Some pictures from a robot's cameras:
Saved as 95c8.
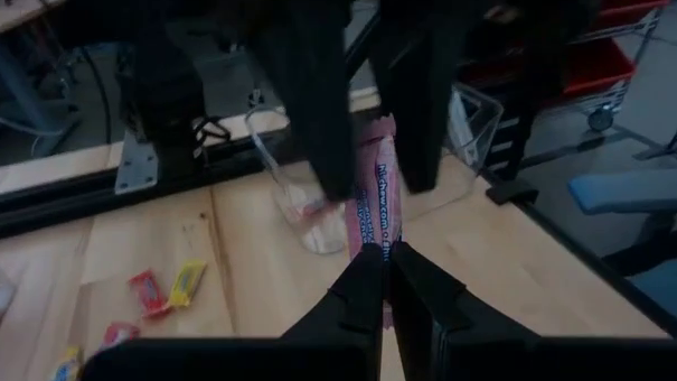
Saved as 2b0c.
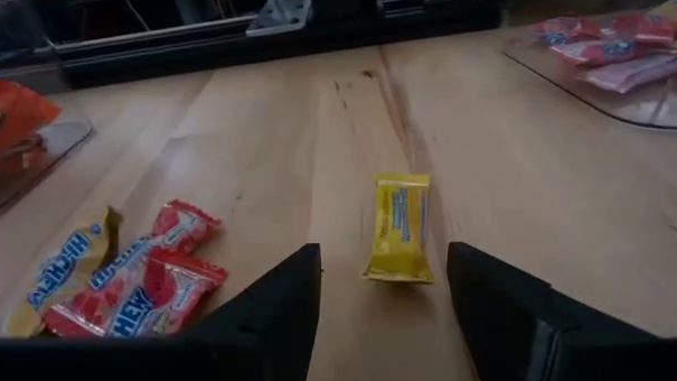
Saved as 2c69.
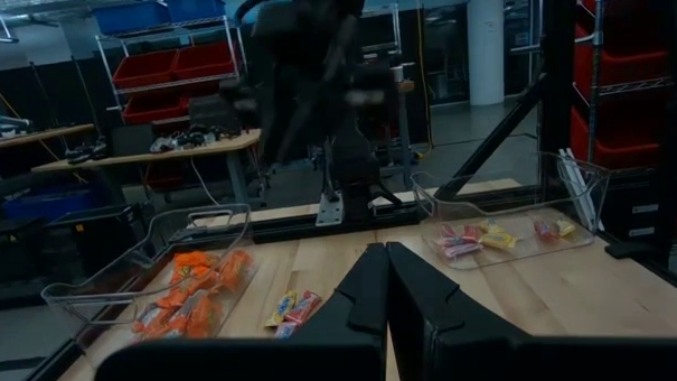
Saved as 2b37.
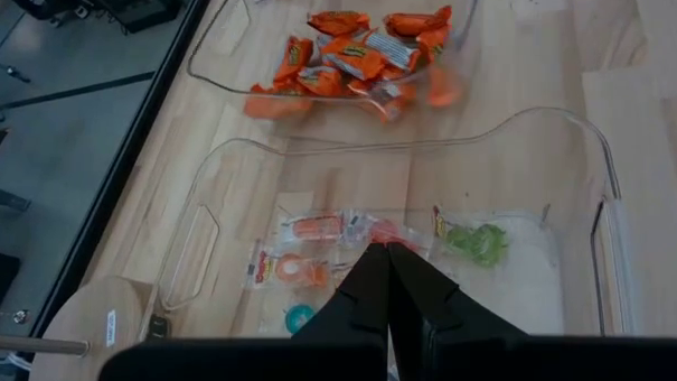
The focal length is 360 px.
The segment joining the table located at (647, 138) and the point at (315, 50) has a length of 33 cm.
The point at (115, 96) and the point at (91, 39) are 105 cm apart.
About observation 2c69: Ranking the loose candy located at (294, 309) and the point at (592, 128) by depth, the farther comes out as the point at (592, 128).
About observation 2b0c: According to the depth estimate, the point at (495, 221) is 13 cm from the camera.
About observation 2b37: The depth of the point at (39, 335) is 40 cm.
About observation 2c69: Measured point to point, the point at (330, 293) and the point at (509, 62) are 503 cm apart.
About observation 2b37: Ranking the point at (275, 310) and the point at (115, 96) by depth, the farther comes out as the point at (115, 96).
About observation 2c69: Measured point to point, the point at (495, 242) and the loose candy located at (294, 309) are 31 cm apart.
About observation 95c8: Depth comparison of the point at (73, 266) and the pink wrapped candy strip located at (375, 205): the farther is the point at (73, 266).
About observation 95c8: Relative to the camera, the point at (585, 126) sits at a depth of 219 cm.
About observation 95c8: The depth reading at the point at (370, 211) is 11 cm.
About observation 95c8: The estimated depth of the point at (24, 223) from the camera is 43 cm.
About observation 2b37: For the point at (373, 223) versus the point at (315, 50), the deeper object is the point at (315, 50).
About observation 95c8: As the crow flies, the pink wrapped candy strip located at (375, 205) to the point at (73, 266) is 41 cm.
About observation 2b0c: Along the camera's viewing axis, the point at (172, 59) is 31 cm out.
